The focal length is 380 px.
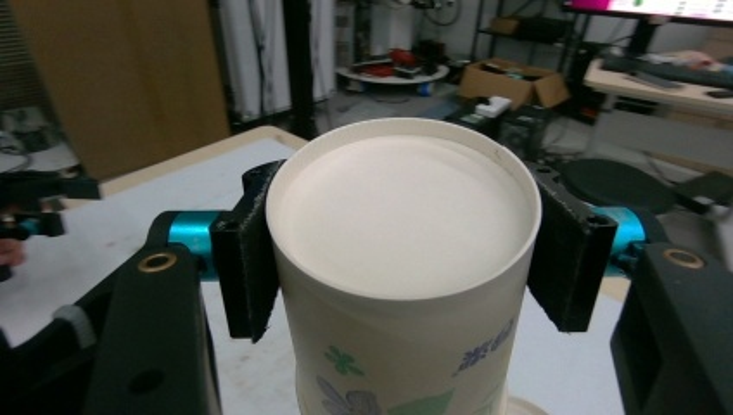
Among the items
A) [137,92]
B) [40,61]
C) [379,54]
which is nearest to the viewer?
[40,61]

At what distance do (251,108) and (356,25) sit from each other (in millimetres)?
1362

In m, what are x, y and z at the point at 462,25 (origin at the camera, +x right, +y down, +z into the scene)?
(0.841, -1.594, 3.281)

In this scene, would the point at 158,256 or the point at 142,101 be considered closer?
the point at 158,256

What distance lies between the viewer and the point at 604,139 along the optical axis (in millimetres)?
1708

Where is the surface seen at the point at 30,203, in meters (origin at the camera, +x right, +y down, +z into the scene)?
(-0.368, -0.004, 0.408)

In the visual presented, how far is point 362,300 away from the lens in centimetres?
6.5

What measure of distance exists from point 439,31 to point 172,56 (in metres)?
2.44

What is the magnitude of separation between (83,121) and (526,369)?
1987 millimetres

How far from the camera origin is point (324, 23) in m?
2.45

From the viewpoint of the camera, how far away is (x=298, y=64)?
1456 millimetres

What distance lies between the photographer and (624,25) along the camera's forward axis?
2.44 m

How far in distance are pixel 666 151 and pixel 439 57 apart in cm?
215.1

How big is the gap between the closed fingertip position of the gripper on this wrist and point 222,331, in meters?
0.36

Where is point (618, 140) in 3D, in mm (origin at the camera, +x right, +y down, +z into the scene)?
(1138, -298, 1688)

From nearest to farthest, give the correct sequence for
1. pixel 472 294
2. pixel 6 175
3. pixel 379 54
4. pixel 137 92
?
pixel 472 294 < pixel 6 175 < pixel 137 92 < pixel 379 54

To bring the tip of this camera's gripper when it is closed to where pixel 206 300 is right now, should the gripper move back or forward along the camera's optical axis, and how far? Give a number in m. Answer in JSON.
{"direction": "forward", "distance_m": 0.326}

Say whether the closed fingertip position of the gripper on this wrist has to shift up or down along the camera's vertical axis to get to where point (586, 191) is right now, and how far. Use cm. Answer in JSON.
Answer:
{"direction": "up", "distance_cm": 5.2}

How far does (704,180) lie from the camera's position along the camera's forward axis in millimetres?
1932

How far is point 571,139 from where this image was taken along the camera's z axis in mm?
2434

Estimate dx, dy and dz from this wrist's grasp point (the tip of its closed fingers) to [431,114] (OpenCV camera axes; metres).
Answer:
(0.454, -0.663, 2.574)

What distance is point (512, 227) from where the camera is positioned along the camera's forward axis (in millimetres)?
76

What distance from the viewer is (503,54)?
129.31 inches

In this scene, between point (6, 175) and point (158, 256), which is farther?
point (6, 175)

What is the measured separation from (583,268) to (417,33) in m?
3.75

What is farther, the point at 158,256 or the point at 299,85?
the point at 299,85

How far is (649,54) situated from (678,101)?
443 millimetres
